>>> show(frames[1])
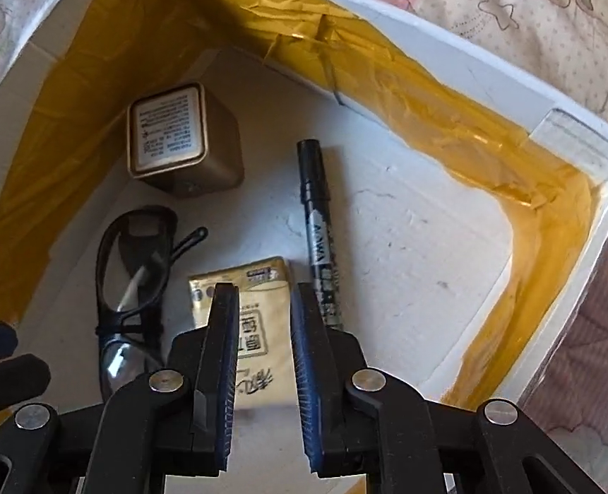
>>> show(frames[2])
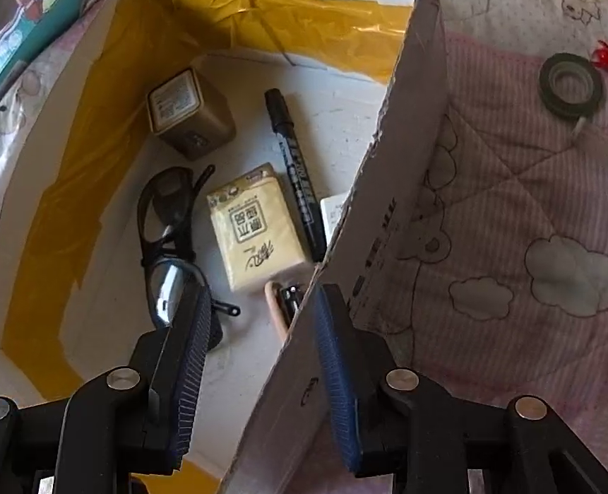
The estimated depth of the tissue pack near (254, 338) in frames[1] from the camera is 20.8 cm.
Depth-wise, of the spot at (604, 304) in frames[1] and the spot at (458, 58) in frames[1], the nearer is the spot at (458, 58) in frames[1].
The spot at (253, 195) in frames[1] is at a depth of 24.2 cm.
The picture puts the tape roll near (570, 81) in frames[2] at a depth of 24.1 cm.
